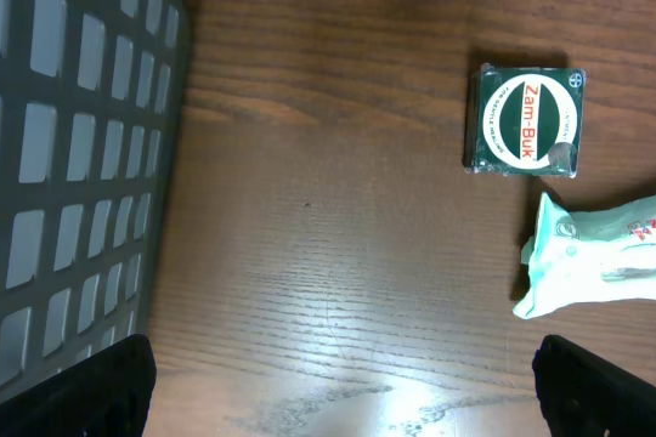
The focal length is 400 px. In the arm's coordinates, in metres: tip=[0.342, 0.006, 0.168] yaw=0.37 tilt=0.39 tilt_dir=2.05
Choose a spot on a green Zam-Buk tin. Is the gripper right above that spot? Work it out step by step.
Green Zam-Buk tin: pixel (525, 121)
Going straight down, the gripper lands at: (351, 250)
Gap right in the picture ≈ 0.103 m
Gap up in the picture ≈ 0.082 m
Picture right, in the arm's axes = (cos(yaw), sin(yaw)) = (cos(0.37), sin(0.37)) = (0.932, 0.362)
Picture up, in the arm's axes = (-sin(yaw), cos(yaw)) = (-0.362, 0.932)
Move = gap right × picture right + gap up × picture up = 0.103 × (0.932, 0.362) + 0.082 × (-0.362, 0.932) = (0.066, 0.114) m
New position = tip + move = (0.342, 0.006) + (0.066, 0.114) = (0.408, 0.120) m
Distance to move = √(0.066² + 0.114²) = 0.132 m
Lined up (within 0.02 m)? 0.132 ≥ 0.02, so no
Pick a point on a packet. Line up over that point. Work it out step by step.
Packet: pixel (635, 250)
Going straight down, the gripper lands at: (351, 250)
Gap right in the picture ≈ 0.165 m
Gap up in the picture ≈ 0.009 m
Picture right, in the arm's axes = (cos(yaw), sin(yaw)) = (cos(0.37), sin(0.37)) = (0.932, 0.362)
Picture up, in the arm's axes = (-sin(yaw), cos(yaw)) = (-0.362, 0.932)
Move = gap right × picture right + gap up × picture up = 0.165 × (0.932, 0.362) + 0.009 × (-0.362, 0.932) = (0.151, 0.068) m
New position = tip + move = (0.342, 0.006) + (0.151, 0.068) = (0.493, 0.074) m
Distance to move = √(0.151² + 0.068²) = 0.166 m
Lined up before moving (within 0.02 m)? 0.166 ≥ 0.02, so no
